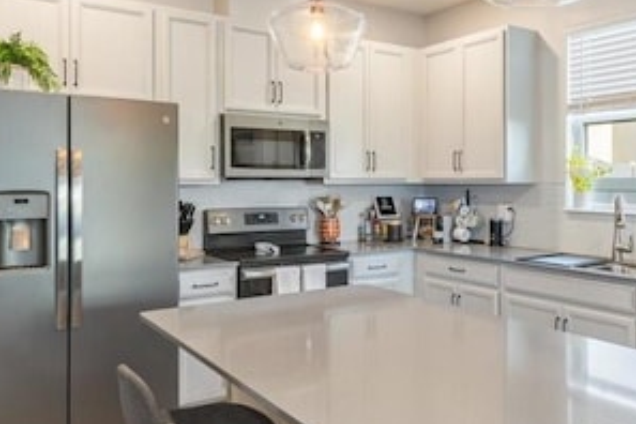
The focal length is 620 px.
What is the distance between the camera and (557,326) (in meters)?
3.33

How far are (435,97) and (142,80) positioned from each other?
6.78 feet

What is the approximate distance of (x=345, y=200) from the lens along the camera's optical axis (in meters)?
4.87

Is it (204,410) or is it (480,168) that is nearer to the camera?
(204,410)

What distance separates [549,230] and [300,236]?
1.77m

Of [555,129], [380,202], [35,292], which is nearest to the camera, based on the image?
[35,292]

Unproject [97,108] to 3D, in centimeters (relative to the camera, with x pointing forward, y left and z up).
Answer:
(324, 107, 52)

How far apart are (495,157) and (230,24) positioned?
6.37 feet

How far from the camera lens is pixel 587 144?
3918mm

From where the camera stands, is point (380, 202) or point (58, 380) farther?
point (380, 202)

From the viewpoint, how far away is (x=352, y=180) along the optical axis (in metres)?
4.58

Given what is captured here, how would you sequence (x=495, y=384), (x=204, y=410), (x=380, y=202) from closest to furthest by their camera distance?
(x=495, y=384) < (x=204, y=410) < (x=380, y=202)

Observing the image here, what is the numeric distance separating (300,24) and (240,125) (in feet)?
5.68

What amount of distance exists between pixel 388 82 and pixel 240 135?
1.28 meters

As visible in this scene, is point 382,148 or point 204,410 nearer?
point 204,410

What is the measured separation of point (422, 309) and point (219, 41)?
2418 millimetres

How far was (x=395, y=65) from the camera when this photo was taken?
4.69 m

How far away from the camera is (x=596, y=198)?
3.85 m

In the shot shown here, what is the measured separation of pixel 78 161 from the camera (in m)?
3.20

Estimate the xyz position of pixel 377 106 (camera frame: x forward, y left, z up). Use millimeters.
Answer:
(4623, -468, 799)

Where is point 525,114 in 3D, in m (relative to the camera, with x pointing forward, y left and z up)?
(4.10, -1.43, 0.67)

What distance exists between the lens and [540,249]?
13.6 feet

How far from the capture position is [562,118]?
157 inches
